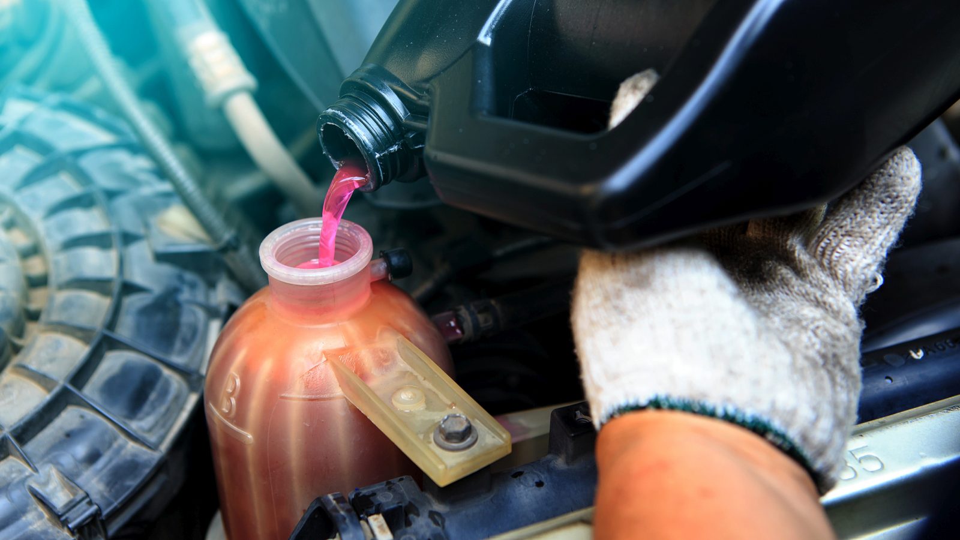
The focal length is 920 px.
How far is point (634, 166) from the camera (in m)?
0.230
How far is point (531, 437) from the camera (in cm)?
36.0
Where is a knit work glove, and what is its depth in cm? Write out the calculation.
Pixel: (745, 316)
Endpoints: (584, 371), (912, 209)
Span in the image = √((912 - 584)² + (371 - 209)²) = 366 px
Actual span ≈ 10.0 cm
Distance from the camera = focal length · actual span / span in the image = 920 · 10.0 / 366 = 25.1 cm
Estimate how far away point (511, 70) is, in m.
0.294
